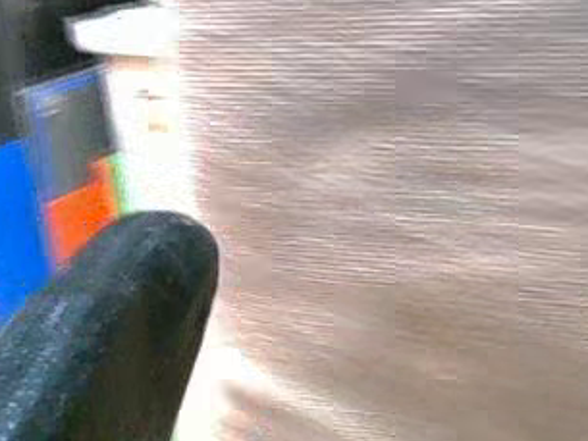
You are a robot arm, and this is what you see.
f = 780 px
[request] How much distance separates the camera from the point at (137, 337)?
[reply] 78 mm
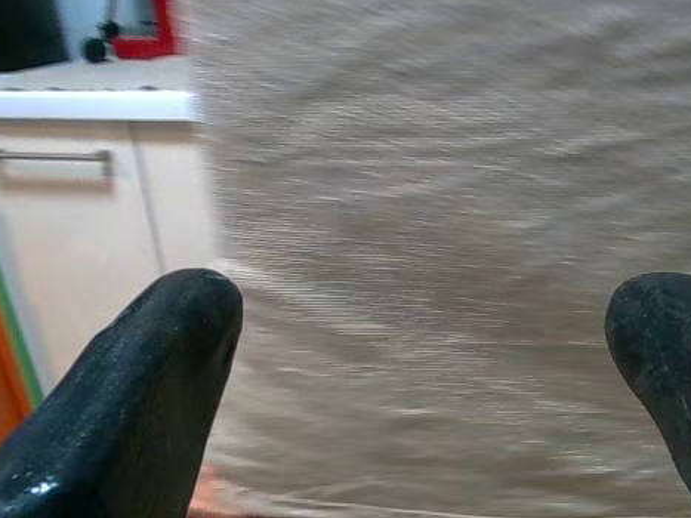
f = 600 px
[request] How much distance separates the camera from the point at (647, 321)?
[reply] 88 mm
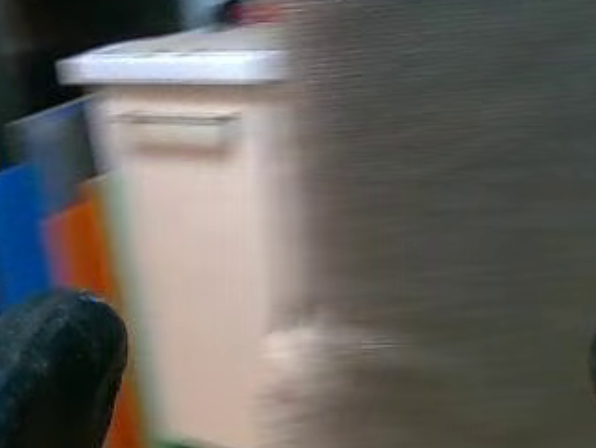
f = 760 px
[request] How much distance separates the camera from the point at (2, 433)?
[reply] 67 mm
